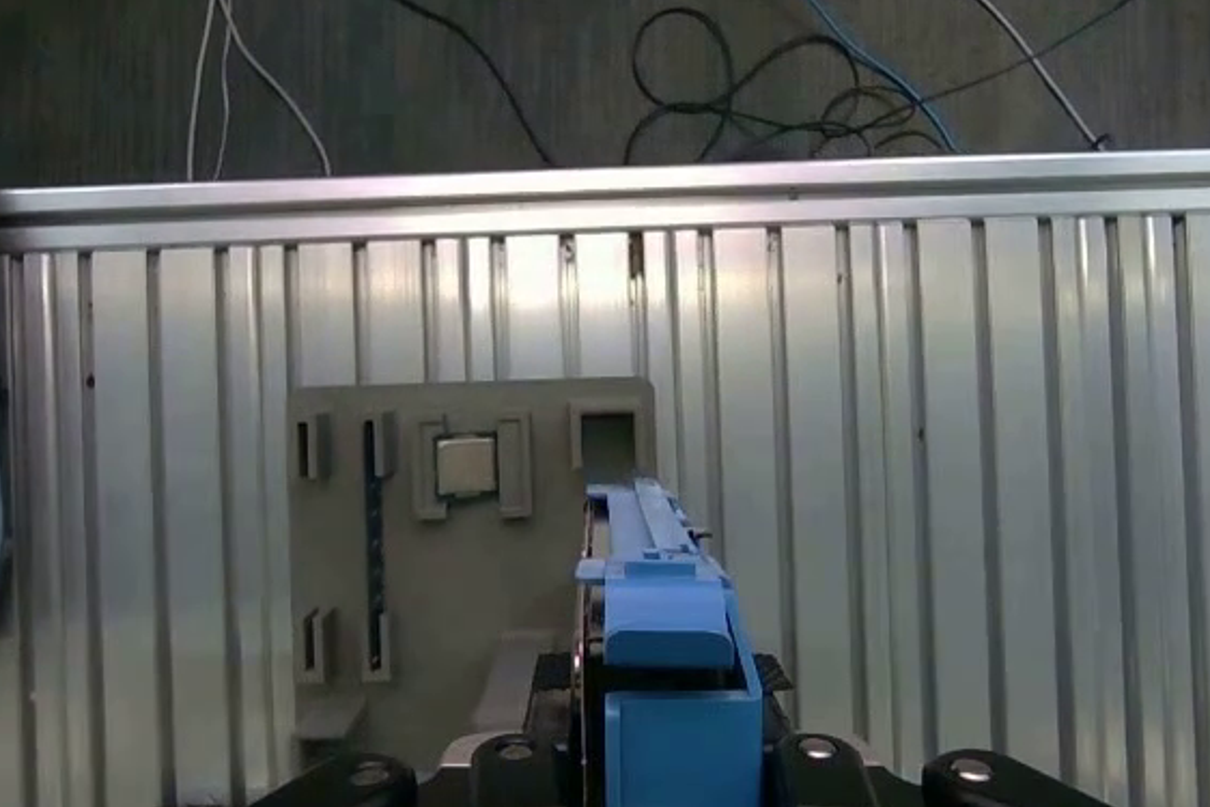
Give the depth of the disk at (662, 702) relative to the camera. 11.8 centimetres.
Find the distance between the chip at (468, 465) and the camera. 47.5 centimetres.
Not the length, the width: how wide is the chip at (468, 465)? 3.3 centimetres.
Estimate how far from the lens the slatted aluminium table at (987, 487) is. 49.6 centimetres.
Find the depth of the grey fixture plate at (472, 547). 48.1 centimetres.
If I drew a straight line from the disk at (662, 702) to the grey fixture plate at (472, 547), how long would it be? 37.5 centimetres.
